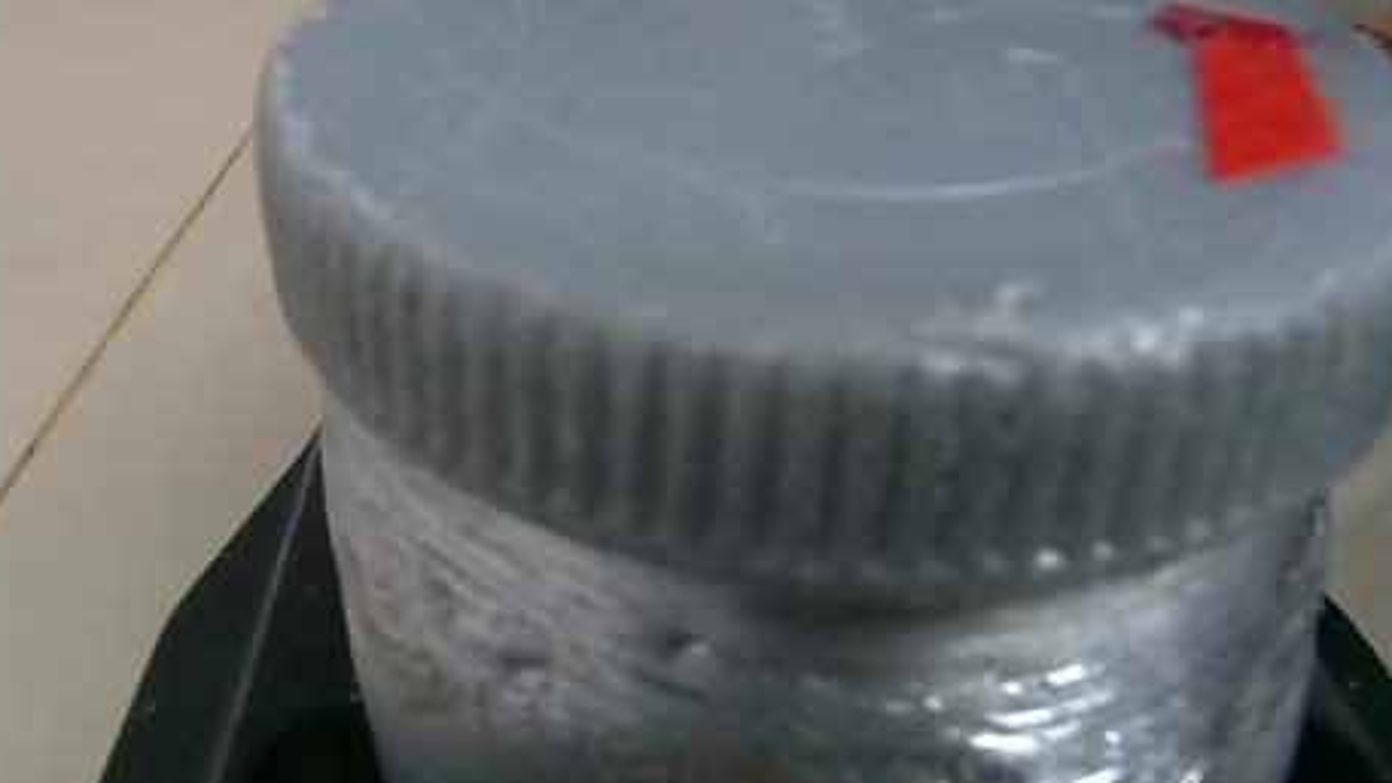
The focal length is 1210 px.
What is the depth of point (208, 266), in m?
0.39
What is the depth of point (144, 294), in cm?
37.7
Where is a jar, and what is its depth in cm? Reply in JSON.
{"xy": [842, 431], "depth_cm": 5.0}
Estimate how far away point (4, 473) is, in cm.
31.5
